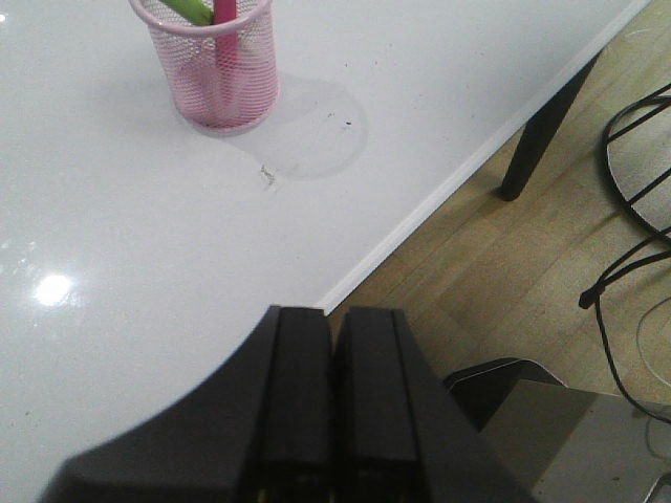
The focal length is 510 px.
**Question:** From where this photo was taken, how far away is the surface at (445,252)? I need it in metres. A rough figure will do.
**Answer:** 1.20 m

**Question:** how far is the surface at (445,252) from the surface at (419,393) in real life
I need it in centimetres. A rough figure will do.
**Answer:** 114 cm

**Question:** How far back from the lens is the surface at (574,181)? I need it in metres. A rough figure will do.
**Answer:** 1.29 m

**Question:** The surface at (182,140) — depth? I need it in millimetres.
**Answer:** 380 mm

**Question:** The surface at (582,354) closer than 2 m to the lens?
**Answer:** yes

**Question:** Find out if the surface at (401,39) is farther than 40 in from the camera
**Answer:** no

